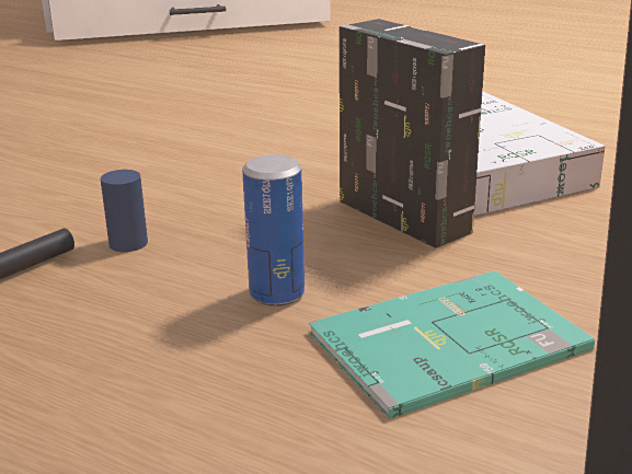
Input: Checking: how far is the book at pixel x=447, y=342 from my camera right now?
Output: 74.5 centimetres
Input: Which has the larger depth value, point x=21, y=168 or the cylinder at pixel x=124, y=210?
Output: Point x=21, y=168
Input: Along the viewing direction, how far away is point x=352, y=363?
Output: 71.8 centimetres
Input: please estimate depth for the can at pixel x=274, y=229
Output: 78.4 centimetres
